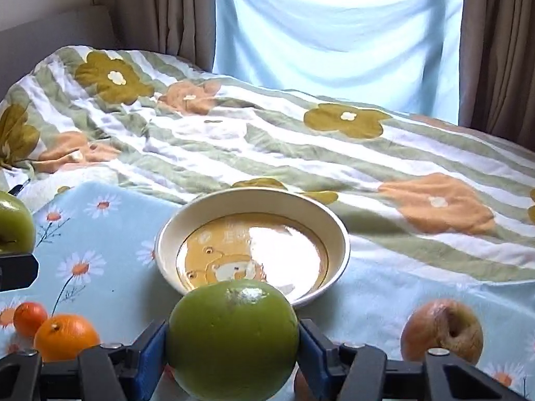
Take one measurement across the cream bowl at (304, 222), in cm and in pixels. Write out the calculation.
Real span ≈ 19.9 cm
Opposite edges: (159, 233), (349, 255)
Span in pixels = √((349 − 159)² + (255 − 233)²) = 191 px
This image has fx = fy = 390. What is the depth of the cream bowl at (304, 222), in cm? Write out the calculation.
Depth = focal length × real span / span in pixels = 390 × 19.9 / 191 = 40.6 cm
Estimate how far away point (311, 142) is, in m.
1.041
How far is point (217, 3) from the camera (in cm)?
156.5
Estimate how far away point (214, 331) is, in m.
0.118
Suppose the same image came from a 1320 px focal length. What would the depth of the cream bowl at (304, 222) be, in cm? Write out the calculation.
Depth = focal length × real span / span in pixels = 1320 × 19.9 / 191 = 137.5 cm
